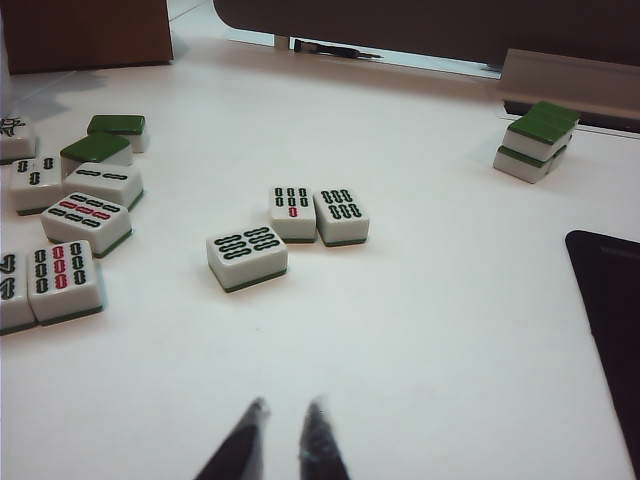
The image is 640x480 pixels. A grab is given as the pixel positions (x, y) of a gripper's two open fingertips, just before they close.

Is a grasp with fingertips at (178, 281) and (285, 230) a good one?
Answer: No

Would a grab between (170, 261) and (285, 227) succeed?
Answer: No

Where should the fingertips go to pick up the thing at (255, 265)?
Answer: [[216, 232], [279, 300]]

